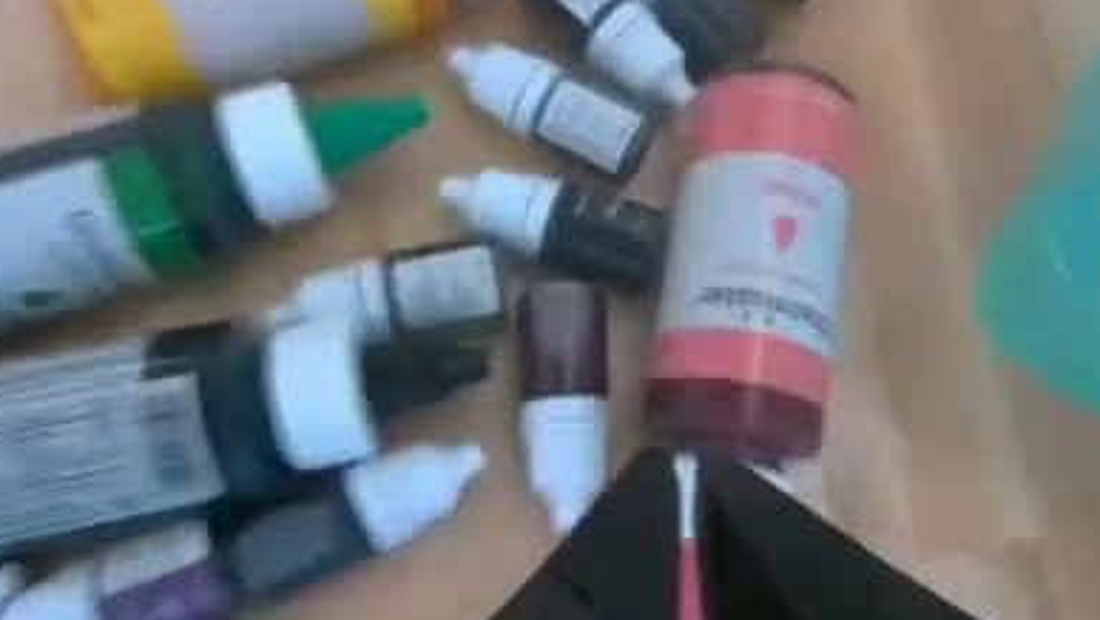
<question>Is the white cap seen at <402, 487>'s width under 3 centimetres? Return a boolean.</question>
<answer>True</answer>
